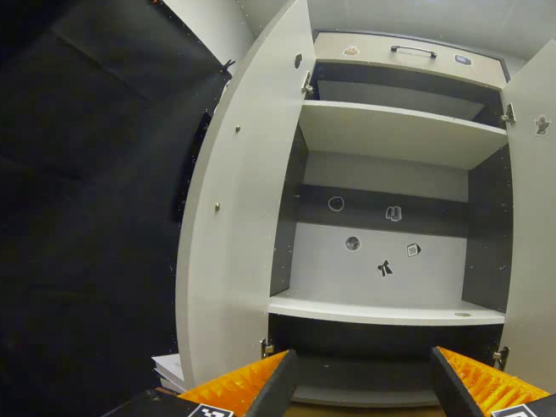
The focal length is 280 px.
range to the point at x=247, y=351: 325 millimeters
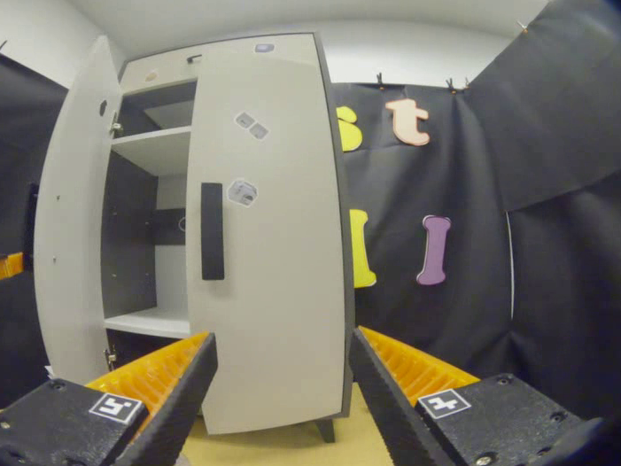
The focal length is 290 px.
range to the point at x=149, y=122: 669 millimeters
